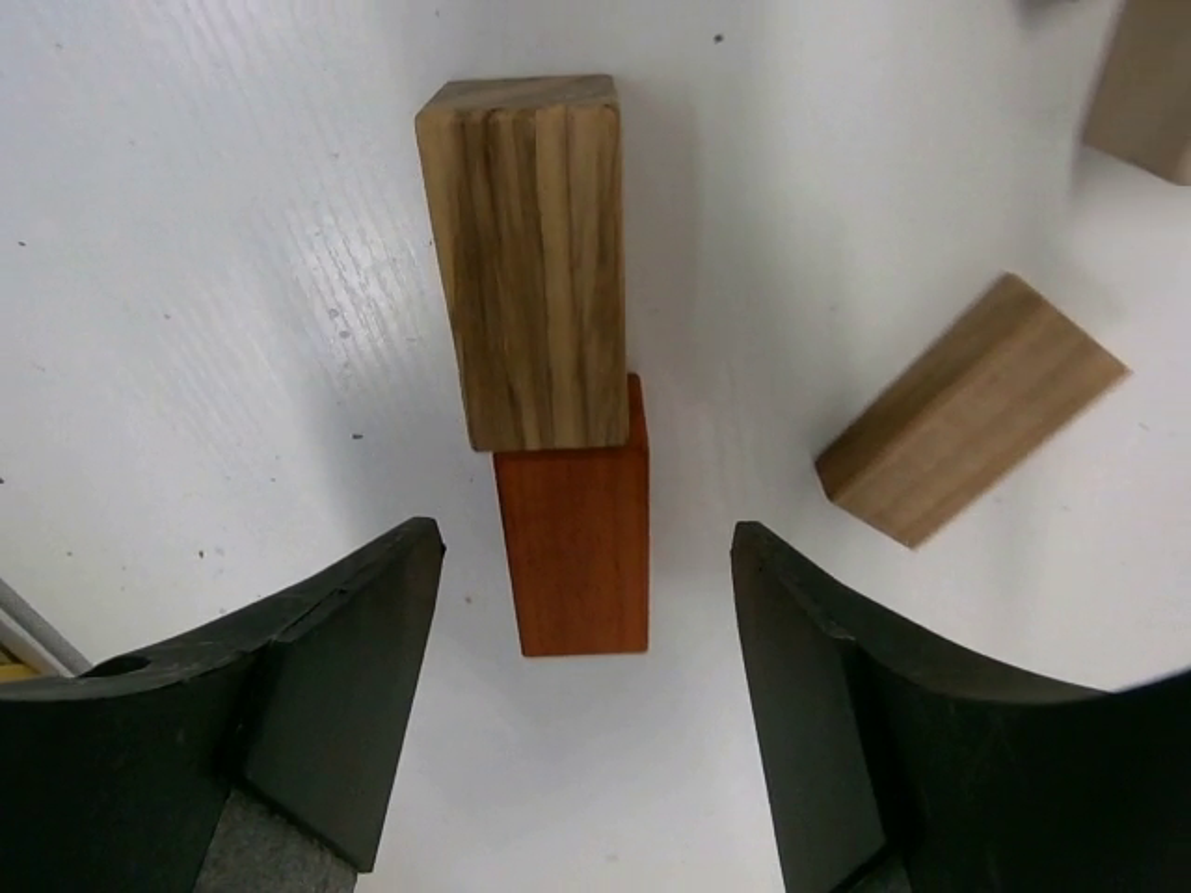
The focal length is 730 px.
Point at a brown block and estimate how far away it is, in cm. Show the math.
Pixel: (1015, 371)
Opposite edges: (859, 518), (1069, 320)
Apparent size = sqrt((1069 - 859)**2 + (518 - 320)**2) = 289 px
Physical size ~ 5.9 cm
Depth = focal length * physical size / apparent size = 730 * 5.9 / 289 = 14.9 cm
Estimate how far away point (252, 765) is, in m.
0.073
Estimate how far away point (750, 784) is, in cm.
26.0
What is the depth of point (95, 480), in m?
0.176
